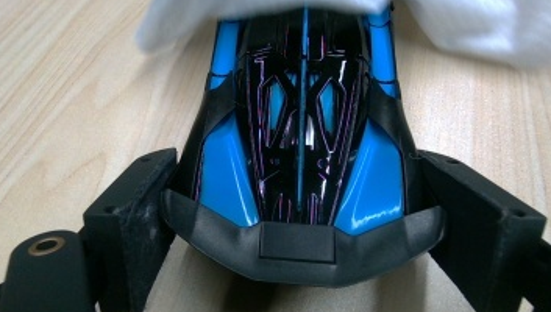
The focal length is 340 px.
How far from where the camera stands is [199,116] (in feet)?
0.29

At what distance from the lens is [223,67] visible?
95 mm

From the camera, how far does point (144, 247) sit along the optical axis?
0.07 m

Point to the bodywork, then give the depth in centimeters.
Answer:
(300, 156), 8.0 centimeters

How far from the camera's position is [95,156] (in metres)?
0.13

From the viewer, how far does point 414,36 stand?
0.492 feet

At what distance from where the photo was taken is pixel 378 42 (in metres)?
0.10

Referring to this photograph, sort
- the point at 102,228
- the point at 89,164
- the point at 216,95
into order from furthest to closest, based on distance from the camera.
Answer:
1. the point at 89,164
2. the point at 216,95
3. the point at 102,228

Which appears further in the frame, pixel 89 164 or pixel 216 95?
pixel 89 164

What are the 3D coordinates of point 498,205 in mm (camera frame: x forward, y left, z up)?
(64, -41, -9)

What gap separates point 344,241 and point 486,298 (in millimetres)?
30

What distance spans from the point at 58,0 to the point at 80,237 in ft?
0.52

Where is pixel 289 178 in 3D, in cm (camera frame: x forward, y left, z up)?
(7.9, -0.3, -0.5)

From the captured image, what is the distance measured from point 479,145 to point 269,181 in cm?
8.9

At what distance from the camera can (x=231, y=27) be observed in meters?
0.10

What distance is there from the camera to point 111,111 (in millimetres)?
135

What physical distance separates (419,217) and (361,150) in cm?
2.0

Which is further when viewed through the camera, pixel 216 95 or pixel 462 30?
pixel 462 30
